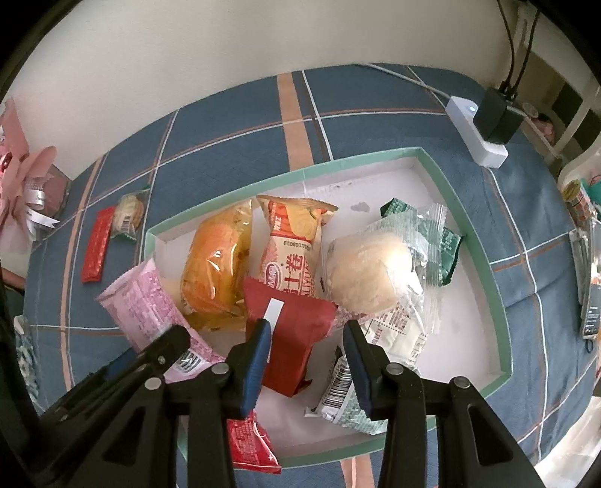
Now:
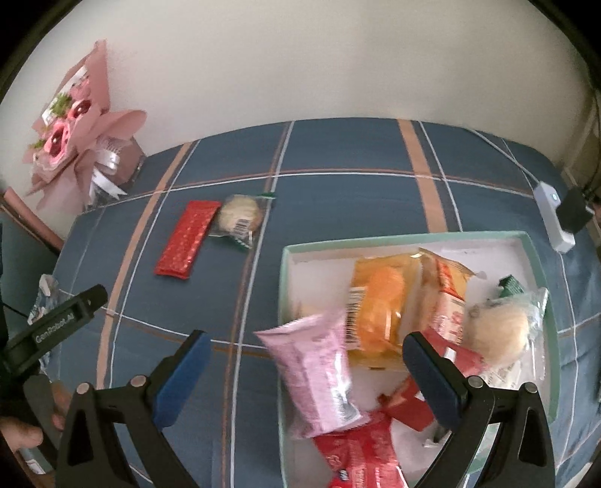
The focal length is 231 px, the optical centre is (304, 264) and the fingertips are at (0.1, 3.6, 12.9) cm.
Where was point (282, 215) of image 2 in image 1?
[159, 202]
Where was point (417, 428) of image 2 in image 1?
[285, 393]
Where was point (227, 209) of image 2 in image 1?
[118, 210]
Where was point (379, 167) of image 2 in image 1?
[246, 127]
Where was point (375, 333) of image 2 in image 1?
[197, 292]
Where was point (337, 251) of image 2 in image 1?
[194, 221]
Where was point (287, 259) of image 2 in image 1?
[153, 241]
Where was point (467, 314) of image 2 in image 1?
[325, 256]
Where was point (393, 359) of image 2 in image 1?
[227, 319]
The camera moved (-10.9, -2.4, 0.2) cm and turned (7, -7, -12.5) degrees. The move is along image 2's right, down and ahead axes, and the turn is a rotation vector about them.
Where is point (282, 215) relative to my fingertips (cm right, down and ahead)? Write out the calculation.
Match in image 1: (159, 202)
Lens distortion: too large to triangulate
Depth ≈ 26.9 cm
Right of the camera = (x - centre x) · depth / focal length = (282 - 304) · 26.9 / 231 = -2.6 cm
Down from the camera = (y - centre y) · depth / focal length = (215 - 264) · 26.9 / 231 = -5.7 cm
Offset = (right, down, depth) - fingertips = (-2.6, -5.7, 26.9) - (0.1, 3.6, 12.9) = (-2.7, -9.3, 14.0) cm
Would closing now pinch that exact spot? no
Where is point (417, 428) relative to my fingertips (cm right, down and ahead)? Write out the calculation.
Match in image 1: (285, 393)
Lens distortion: too large to triangulate
Depth ≈ 13.2 cm
Right of the camera ≈ 8.9 cm
Down from the camera ≈ 13.1 cm
Offset = (right, down, depth) - fingertips = (8.9, 13.1, 13.2) - (0.1, 3.6, 12.9) = (8.8, 9.5, 0.3) cm
Would closing now pinch that exact spot? no
